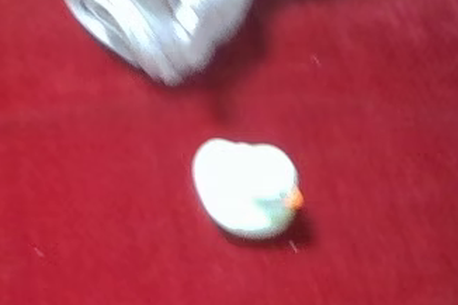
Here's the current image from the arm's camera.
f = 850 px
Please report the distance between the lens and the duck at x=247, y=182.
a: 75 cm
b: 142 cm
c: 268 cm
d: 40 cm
d
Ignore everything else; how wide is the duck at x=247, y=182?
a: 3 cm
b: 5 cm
b
